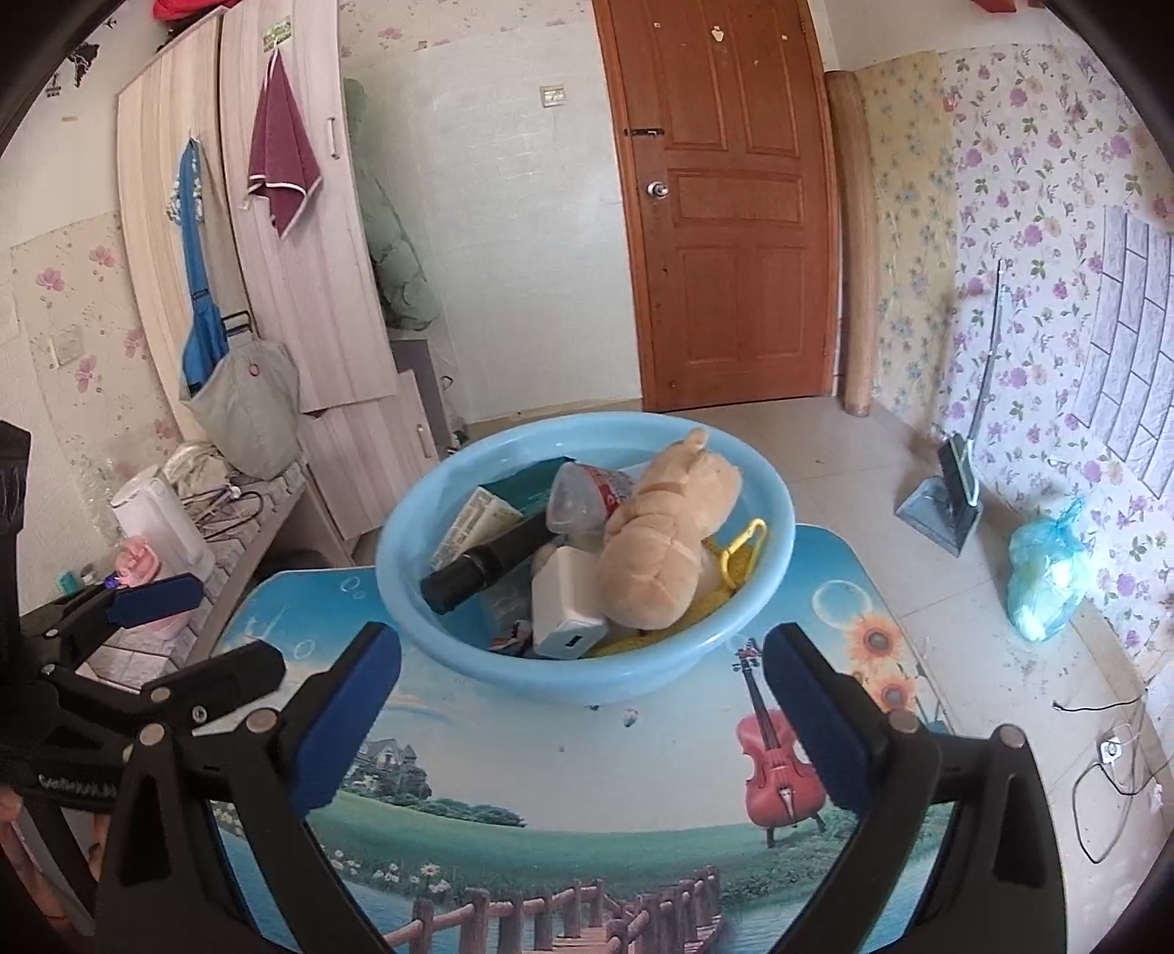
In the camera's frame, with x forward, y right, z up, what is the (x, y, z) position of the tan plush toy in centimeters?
(20.5, 4.9, 0.1)
